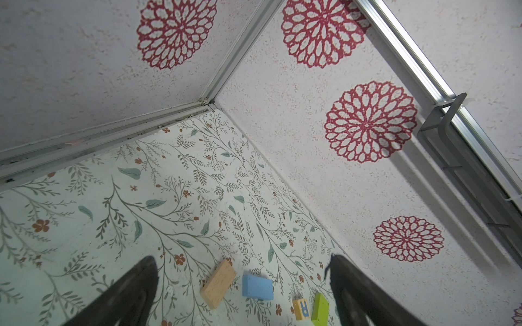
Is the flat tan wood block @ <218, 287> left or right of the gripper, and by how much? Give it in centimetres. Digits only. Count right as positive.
-3.8
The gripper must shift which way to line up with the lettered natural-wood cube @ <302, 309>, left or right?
right
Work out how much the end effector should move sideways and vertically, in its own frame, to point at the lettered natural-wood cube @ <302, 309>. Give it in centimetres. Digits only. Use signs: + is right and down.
[11.4, 31.6]
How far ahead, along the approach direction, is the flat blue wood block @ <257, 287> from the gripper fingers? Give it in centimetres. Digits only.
13.3
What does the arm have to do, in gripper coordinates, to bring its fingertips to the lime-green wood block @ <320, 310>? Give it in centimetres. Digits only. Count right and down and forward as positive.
[16.2, 35.0, 15.1]
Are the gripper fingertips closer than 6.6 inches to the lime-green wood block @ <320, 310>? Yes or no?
no
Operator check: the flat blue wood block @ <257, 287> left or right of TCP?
right
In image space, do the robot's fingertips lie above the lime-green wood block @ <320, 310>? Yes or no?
yes
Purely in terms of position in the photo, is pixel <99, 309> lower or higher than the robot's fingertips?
lower
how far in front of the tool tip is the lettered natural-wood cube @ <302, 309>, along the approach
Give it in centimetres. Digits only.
13.6
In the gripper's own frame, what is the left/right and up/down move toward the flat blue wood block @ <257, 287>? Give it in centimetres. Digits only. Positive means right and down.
[2.4, 24.0]
